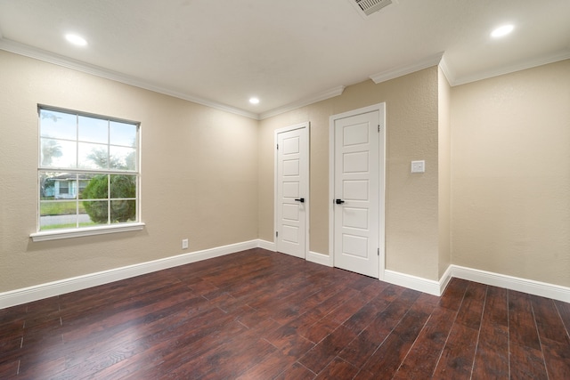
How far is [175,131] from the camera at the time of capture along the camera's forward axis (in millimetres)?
3592

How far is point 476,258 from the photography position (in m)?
3.01

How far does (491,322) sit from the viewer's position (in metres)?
2.12

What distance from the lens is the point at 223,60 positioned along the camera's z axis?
2.77m

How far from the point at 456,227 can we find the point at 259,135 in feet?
11.8

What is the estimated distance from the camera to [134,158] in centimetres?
328

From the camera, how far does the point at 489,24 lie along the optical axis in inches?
83.1

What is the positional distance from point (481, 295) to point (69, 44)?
5177mm

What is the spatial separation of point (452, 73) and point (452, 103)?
1.30 feet

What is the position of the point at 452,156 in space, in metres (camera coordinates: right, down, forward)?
(2.25, -0.45, 3.16)

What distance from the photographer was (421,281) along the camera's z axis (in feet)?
8.93

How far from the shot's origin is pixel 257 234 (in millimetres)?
4742

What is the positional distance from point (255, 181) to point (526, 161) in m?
3.92

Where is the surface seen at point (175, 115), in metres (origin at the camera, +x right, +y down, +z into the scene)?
(-1.68, -1.14, 3.60)

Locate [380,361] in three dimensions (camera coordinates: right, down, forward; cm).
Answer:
(67, 120, 164)

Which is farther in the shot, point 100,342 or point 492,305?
point 492,305

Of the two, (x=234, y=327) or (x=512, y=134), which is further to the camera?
(x=512, y=134)

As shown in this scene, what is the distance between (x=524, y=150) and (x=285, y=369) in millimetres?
3406

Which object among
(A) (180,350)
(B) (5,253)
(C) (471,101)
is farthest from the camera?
(C) (471,101)

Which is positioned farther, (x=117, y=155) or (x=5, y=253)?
(x=117, y=155)

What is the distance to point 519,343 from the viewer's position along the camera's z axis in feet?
6.01

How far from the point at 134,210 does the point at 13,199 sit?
1112 millimetres

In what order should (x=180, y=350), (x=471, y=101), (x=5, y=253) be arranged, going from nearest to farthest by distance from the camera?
1. (x=180, y=350)
2. (x=5, y=253)
3. (x=471, y=101)
